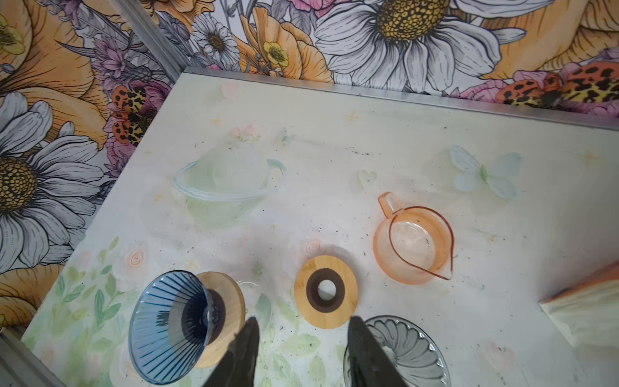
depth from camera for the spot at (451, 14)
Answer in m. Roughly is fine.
0.33 m
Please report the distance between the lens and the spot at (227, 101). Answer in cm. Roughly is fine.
55 cm
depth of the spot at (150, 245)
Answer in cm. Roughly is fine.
46 cm
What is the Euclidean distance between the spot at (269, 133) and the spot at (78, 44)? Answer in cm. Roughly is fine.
45 cm
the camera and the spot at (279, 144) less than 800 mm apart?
yes
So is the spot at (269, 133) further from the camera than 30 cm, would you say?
yes
